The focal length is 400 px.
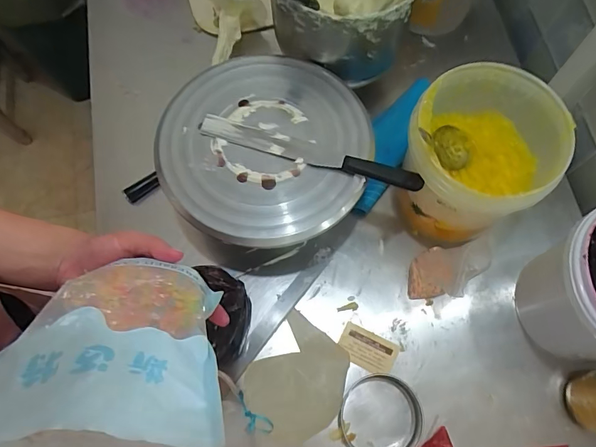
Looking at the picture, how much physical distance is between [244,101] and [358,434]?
508 mm

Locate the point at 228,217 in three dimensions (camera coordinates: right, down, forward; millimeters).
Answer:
(-89, -6, 536)

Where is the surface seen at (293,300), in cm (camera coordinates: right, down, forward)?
(-0.5, 12.6, 63.1)

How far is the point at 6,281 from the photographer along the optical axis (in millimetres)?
409

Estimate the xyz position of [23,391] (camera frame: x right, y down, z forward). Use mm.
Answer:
(-159, 99, 236)

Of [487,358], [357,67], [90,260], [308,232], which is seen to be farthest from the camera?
[357,67]

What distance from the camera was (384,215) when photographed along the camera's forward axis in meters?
0.672

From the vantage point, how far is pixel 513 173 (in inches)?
22.46

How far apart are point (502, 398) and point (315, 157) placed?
0.452 m

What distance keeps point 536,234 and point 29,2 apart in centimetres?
153.2

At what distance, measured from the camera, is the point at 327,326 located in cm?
60.8

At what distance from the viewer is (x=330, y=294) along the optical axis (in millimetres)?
636

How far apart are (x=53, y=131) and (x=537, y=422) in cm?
193.2

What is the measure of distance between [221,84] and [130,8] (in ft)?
1.918

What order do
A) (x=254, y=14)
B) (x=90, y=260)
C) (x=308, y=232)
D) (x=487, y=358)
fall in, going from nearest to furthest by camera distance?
(x=90, y=260) → (x=308, y=232) → (x=487, y=358) → (x=254, y=14)

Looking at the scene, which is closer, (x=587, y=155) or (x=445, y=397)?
(x=445, y=397)

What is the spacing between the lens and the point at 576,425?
1.752 feet

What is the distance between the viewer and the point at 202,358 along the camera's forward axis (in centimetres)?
29.7

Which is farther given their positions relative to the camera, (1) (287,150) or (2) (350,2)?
(2) (350,2)

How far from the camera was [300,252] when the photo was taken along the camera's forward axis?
0.650 metres

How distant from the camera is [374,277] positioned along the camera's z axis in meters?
0.639

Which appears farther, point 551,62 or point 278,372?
point 551,62

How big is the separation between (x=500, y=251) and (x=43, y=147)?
5.814ft
